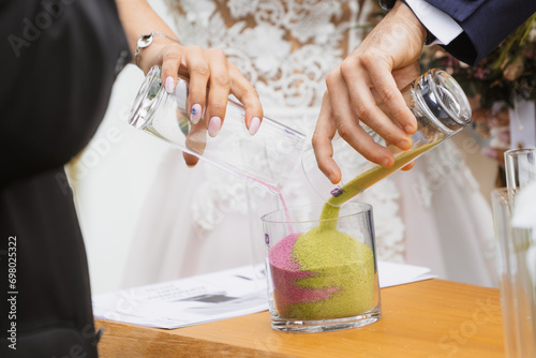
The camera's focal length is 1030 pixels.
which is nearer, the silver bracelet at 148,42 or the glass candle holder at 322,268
glass candle holder
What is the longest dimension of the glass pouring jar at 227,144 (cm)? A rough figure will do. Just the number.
15
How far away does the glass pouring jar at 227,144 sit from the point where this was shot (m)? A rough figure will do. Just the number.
0.88
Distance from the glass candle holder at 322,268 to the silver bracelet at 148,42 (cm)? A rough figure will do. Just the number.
30
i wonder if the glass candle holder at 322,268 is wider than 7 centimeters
yes
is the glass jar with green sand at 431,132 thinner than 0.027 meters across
no
